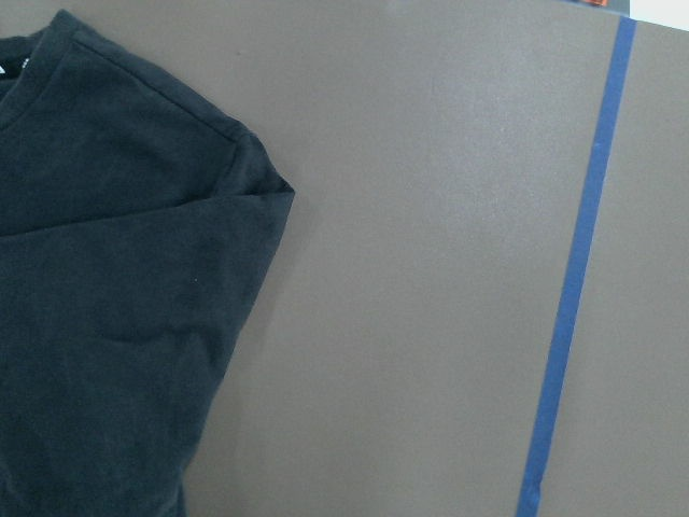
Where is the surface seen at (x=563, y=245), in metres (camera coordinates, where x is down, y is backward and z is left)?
(-0.006, -0.272, -0.119)

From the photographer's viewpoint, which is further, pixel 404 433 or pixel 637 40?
pixel 637 40

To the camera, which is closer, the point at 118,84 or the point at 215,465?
the point at 215,465

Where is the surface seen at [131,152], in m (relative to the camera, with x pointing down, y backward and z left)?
(-0.060, -0.284, 0.122)

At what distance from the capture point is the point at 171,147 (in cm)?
28.4

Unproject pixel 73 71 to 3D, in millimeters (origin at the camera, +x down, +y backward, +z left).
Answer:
(-107, -287, 158)

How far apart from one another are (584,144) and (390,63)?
12.1cm

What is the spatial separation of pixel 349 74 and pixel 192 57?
9.5 centimetres

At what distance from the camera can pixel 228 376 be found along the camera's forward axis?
26.4 centimetres

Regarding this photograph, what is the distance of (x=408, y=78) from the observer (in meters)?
0.292

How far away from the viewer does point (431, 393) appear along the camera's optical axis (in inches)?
10.20

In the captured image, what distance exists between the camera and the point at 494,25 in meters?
0.297

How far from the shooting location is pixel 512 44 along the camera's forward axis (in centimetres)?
29.5

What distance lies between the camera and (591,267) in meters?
0.270

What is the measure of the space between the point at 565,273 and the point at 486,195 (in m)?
0.060

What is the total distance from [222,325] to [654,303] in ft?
0.751

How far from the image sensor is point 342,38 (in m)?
0.298

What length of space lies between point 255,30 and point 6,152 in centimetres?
16.1

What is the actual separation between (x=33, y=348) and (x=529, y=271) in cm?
26.6

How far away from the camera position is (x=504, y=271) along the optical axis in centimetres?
27.0

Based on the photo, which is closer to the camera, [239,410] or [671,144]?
[239,410]
